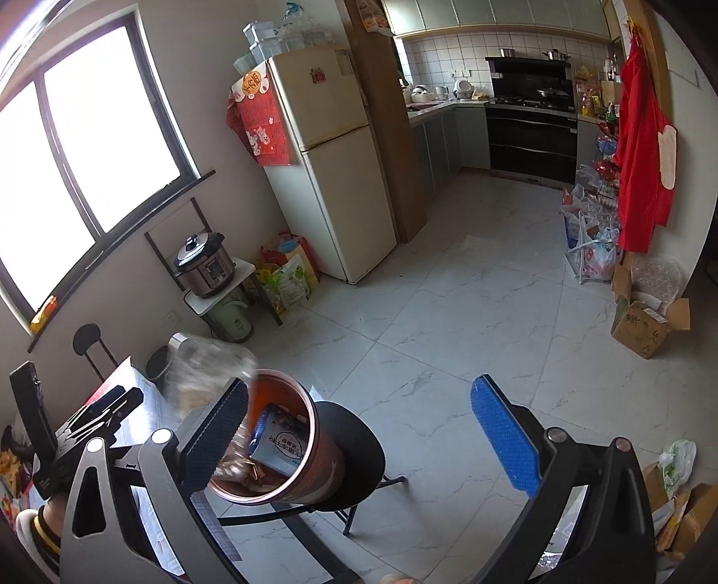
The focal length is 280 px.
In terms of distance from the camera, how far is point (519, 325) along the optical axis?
117.3cm

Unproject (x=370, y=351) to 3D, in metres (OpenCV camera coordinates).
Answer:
(0.063, 0.249, 1.313)

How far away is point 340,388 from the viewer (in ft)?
3.946

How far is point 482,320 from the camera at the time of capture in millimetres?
1260

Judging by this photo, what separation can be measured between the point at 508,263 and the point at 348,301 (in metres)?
0.998

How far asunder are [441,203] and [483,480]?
2.052 meters

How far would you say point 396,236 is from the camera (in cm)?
184.4

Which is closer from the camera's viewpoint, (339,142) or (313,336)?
(339,142)

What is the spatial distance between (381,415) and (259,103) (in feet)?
5.045

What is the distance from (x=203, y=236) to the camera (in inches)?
46.51

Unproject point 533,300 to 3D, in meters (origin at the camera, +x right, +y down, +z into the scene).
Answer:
(0.927, 0.006, 1.246)

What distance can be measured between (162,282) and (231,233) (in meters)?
0.525

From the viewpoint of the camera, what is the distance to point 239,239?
5.277 feet

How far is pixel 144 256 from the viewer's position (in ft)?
3.853

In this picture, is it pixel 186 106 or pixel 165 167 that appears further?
pixel 165 167

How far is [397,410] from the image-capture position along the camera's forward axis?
41.71 inches

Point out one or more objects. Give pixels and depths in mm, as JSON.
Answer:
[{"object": "blue can", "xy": [278, 445], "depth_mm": 410}]

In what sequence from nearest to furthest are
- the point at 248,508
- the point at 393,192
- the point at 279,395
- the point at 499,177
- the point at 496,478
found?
the point at 279,395 < the point at 496,478 < the point at 248,508 < the point at 393,192 < the point at 499,177
